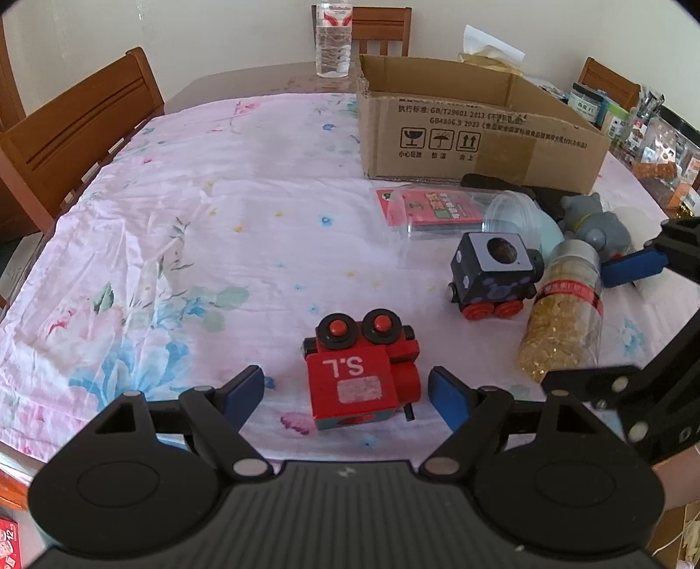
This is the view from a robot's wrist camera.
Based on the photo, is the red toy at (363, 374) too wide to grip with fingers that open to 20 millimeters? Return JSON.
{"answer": true}
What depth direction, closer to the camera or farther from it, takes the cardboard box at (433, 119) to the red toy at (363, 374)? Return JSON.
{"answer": "closer"}
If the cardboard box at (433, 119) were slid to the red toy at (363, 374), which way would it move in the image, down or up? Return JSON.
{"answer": "down"}
